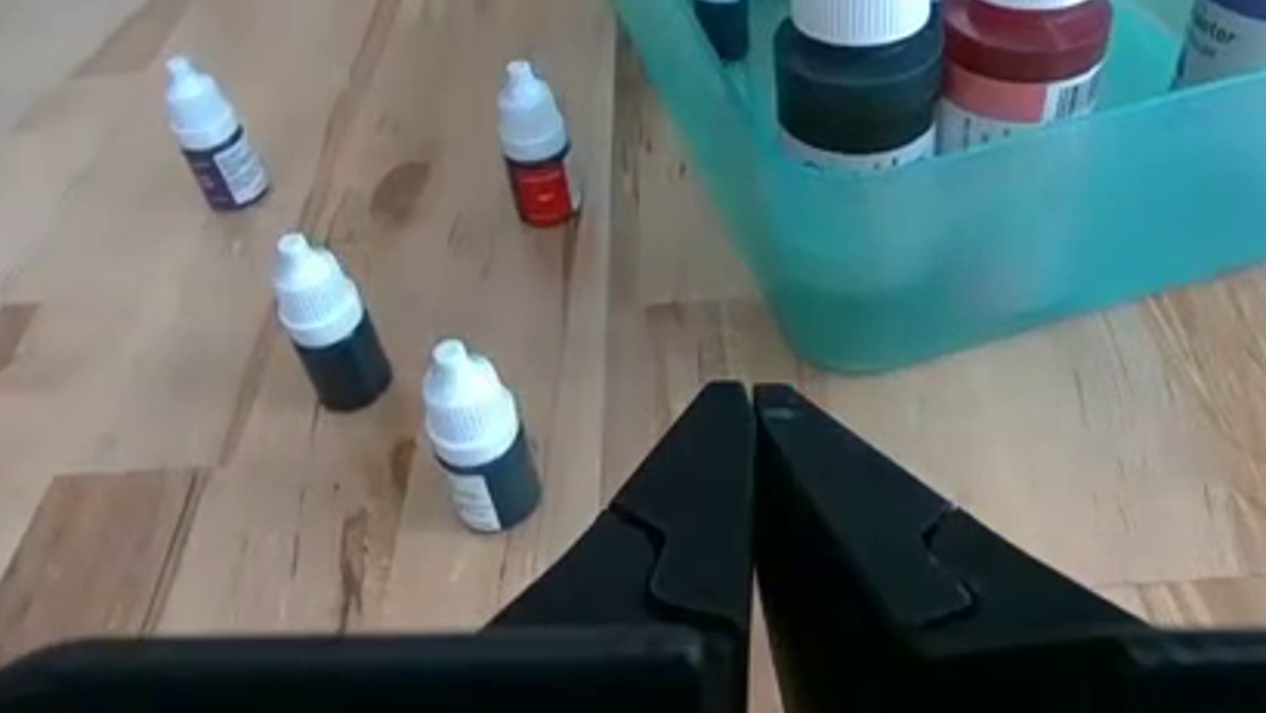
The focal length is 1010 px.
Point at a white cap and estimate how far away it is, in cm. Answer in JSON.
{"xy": [470, 402], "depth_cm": 19.6}
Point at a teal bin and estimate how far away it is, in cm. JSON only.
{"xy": [943, 251], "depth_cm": 20.8}
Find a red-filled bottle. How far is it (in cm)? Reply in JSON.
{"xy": [1026, 10], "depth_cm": 19.5}
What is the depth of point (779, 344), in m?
0.249
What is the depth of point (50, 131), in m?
0.359
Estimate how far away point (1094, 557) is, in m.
0.199
